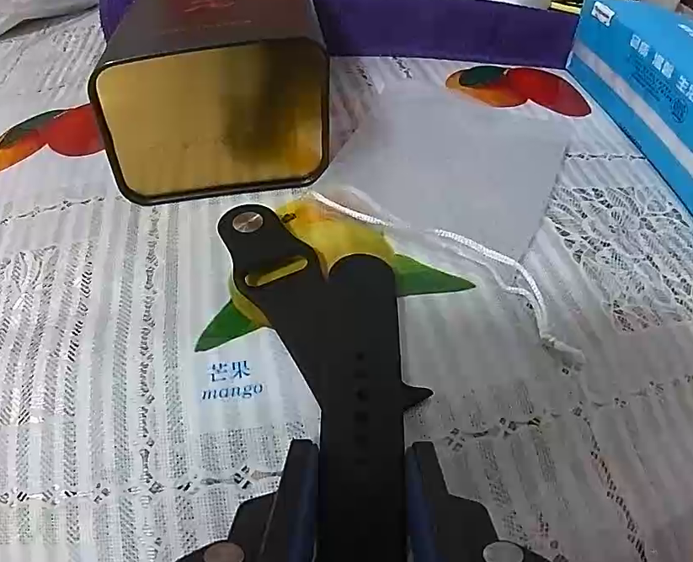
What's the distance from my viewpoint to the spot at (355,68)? 0.261 m
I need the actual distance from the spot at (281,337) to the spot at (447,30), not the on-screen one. 0.211 m
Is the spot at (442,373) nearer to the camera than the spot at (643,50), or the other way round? the spot at (442,373)
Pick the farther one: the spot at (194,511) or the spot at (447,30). the spot at (447,30)
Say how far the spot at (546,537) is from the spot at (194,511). 0.088 m
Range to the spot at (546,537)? 0.111 m
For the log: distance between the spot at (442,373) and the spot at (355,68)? 0.185 m
